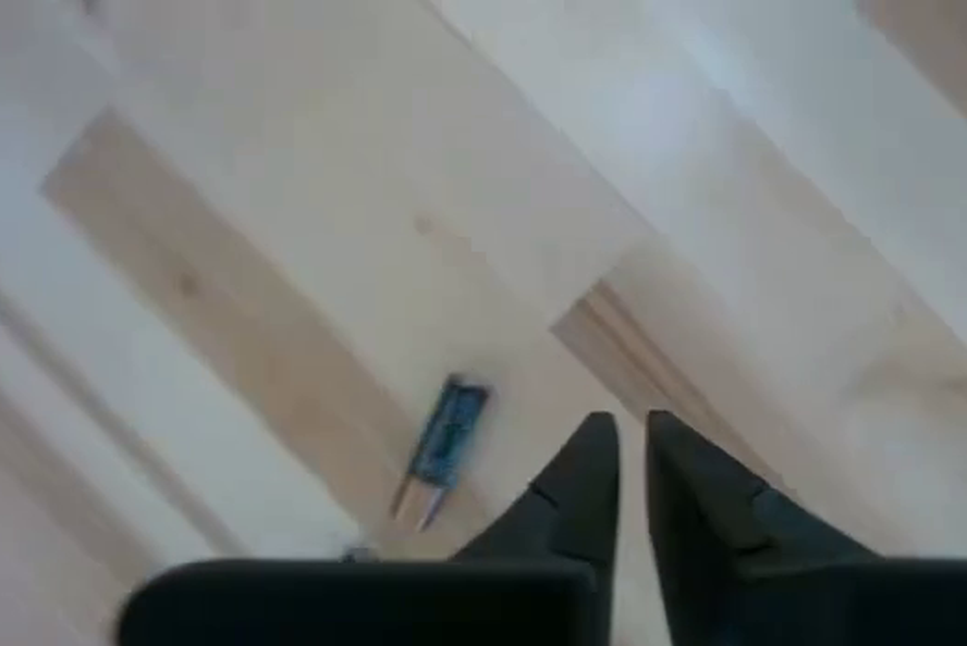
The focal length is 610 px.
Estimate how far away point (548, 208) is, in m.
0.18
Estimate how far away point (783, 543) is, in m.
0.06
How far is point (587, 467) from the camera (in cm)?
8.2
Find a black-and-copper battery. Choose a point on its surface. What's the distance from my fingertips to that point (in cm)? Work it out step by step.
Where the fingertips would meet: pixel (625, 443), depth ≈ 10.9 cm
Black-and-copper battery: pixel (431, 478), depth ≈ 19.3 cm
Forward = object depth - fingertip depth = 19.3 - 10.9 = 8.4 cm
Right of the fingertips ≈ -5.4 cm
Down from the fingertips ≈ 2.6 cm
Total distance = √(forward² + right² + down²) = √(8.4² + (-5.4)² + 2.6²) = 10.3 cm
